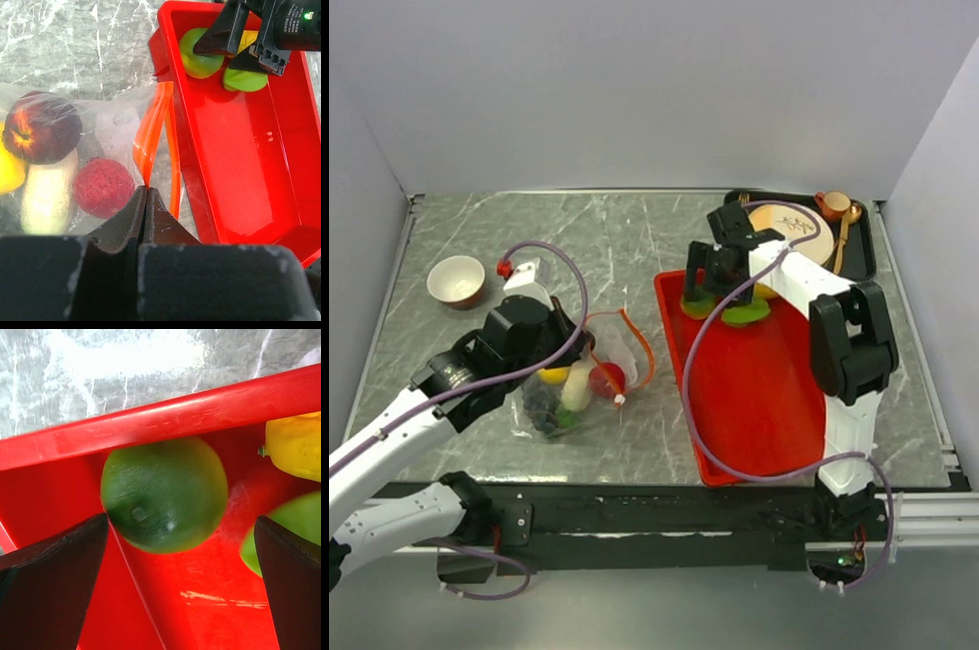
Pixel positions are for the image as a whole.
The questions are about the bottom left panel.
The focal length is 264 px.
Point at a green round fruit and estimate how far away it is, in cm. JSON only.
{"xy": [163, 493], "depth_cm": 12.7}
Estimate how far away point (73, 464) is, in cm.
18.2
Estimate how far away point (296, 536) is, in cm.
10.9
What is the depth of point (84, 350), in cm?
16.5
